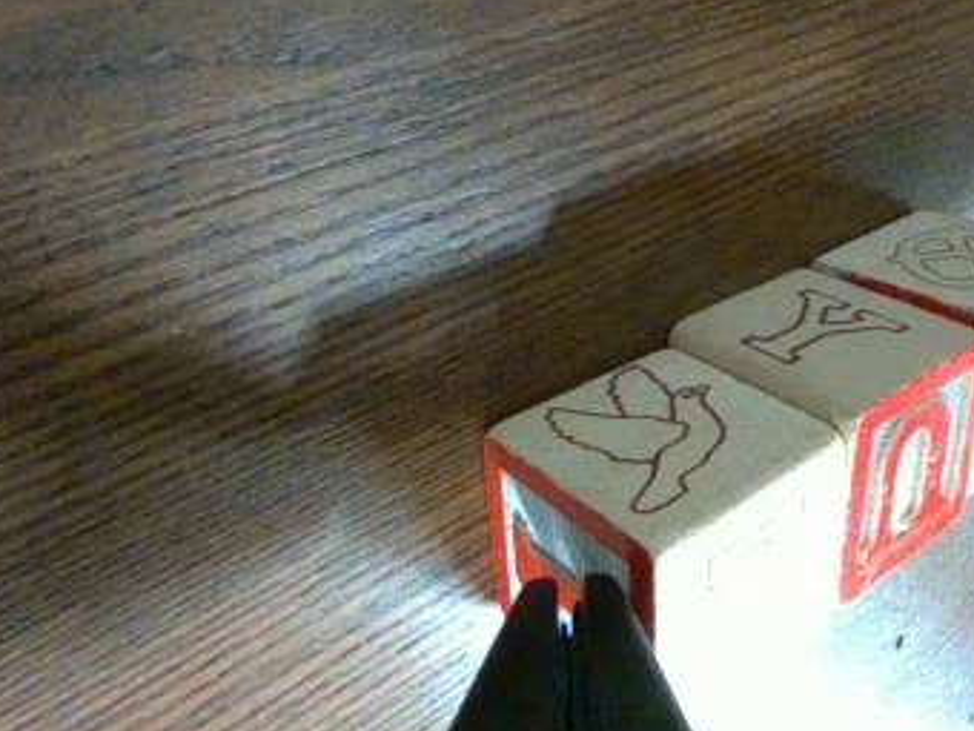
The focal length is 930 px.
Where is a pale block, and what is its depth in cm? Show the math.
Position in the image: (835, 348)
Edge pixels: (784, 276), (950, 524)
Size in the image = √((950 - 784)² + (524 - 276)²) = 298 px
Physical size ≈ 4.2 cm
Distance = focal length · physical size / size in the image = 930 · 4.2 / 298 = 13.1 cm
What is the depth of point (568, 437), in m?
0.107
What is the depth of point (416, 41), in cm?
9.0
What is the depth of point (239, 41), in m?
0.080
